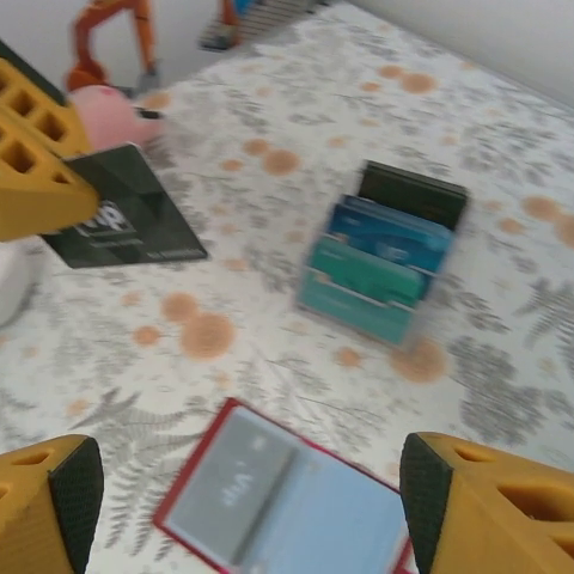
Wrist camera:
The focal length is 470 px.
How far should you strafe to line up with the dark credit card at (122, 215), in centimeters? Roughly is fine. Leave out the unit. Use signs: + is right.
-5
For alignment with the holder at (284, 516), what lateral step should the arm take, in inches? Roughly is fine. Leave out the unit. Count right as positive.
+1
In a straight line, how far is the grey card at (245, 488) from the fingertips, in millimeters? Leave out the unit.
257
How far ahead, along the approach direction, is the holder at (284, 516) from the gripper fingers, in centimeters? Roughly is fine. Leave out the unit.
14
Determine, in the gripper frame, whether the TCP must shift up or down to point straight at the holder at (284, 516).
down
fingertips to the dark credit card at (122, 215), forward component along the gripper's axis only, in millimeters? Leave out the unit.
106
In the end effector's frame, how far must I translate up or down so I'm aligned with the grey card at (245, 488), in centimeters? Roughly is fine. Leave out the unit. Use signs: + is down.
+20
